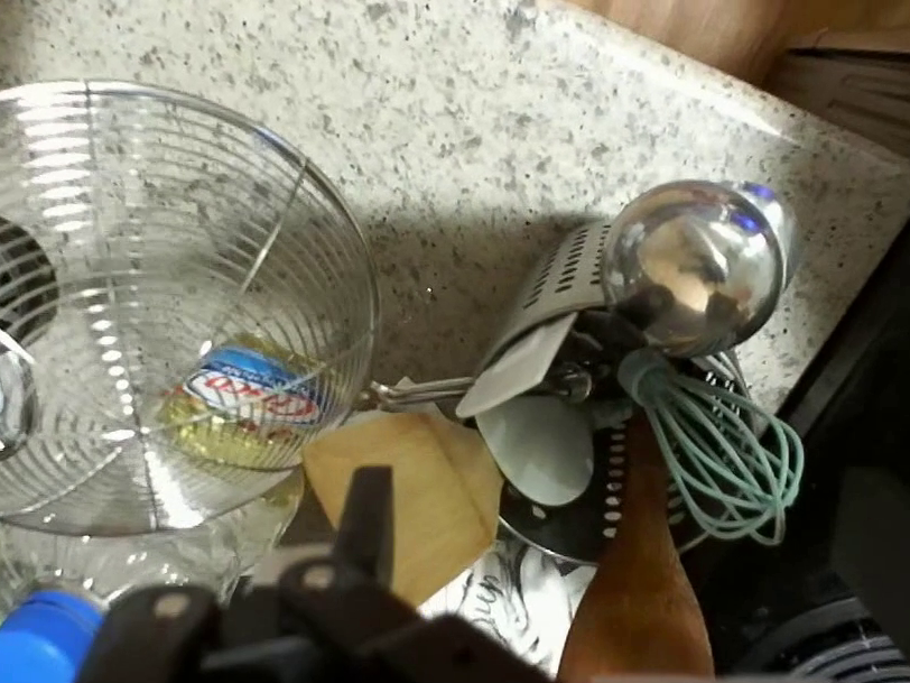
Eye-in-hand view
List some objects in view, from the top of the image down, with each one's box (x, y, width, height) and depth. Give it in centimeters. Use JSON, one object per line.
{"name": "metal ladle", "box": [602, 181, 197, 176], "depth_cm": 26.0}
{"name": "green whisk", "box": [618, 348, 186, 197], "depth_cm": 29.4}
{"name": "wooden spatula", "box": [304, 413, 198, 194], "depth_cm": 29.5}

